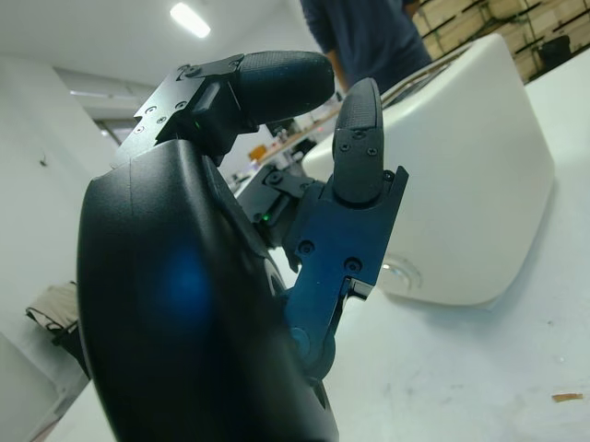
Q: Report the depth value at the round knob at (397, 274). A rough figure will do.
A: 222 mm
Q: How far does the camera sit from the spot at (95, 24)? A rough figure will do.
A: 2560 mm
Q: What's the camera depth reading for the spot at (504, 411)? A rough figure will do.
A: 155 mm
Q: The spot at (41, 76) is it farther from camera than the spot at (454, 397)? True or false?
A: true
Q: Find the depth of the spot at (422, 212). A rough figure will do.
A: 193 mm
Q: what depth is the spot at (63, 213) at
A rough figure will do.
A: 2179 mm
Q: Please give distance of the round knob at (397, 274) from the spot at (422, 212). A rough figure will do.
A: 59 mm
